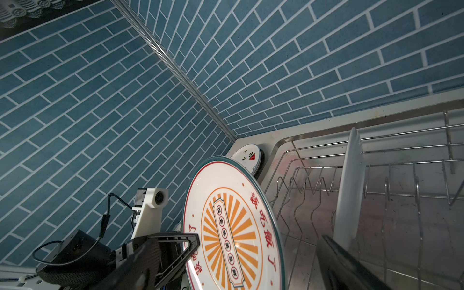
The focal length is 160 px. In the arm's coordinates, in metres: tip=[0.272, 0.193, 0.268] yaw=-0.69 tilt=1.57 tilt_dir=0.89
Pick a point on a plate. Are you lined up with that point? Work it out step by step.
Plate: at (233, 226)
Where the gripper would land if lowered vertically: below the image
Gap right in the image ≈ -0.042 m
Gap up in the image ≈ 0.069 m
Image right, in the arm's axes = (cos(yaw), sin(yaw)) = (cos(-0.69), sin(-0.69)) = (0.771, -0.637)
Image up, in the arm's axes = (-sin(yaw), cos(yaw)) = (0.637, 0.771)
Move = gap right × image right + gap up × image up = -0.042 × (0.771, -0.637) + 0.069 × (0.637, 0.771) = (0.012, 0.080) m
Goal = tip + move = (0.272, 0.193) + (0.012, 0.080) = (0.284, 0.273) m
Distance to move = √(0.012² + 0.080²) = 0.081 m
Lined up (within 0.02 m)? 0.081 ≥ 0.02, so no
